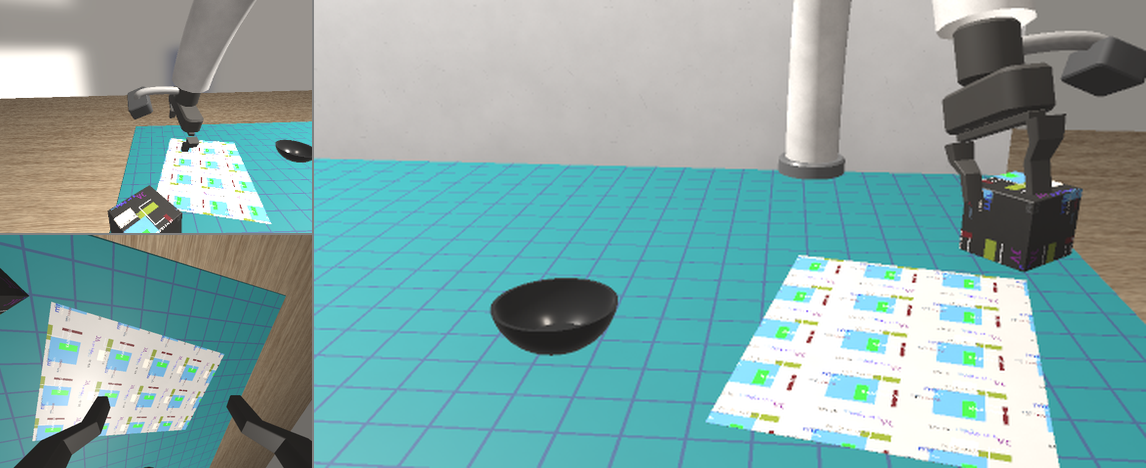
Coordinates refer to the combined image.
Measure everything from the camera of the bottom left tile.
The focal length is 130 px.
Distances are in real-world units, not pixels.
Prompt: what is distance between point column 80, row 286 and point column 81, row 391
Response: I'd say 14.3 centimetres.

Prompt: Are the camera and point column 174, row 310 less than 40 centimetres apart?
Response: yep

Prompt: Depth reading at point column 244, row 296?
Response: It's about 23.6 centimetres away.

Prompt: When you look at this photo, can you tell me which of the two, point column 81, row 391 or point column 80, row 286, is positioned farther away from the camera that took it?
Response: Point column 81, row 391 is the farther one.

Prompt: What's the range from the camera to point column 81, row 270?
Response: 14.4 centimetres from the camera.

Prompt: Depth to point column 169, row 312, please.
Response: I'd say 19.7 centimetres.

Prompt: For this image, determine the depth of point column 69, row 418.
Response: 20.4 centimetres from the camera.

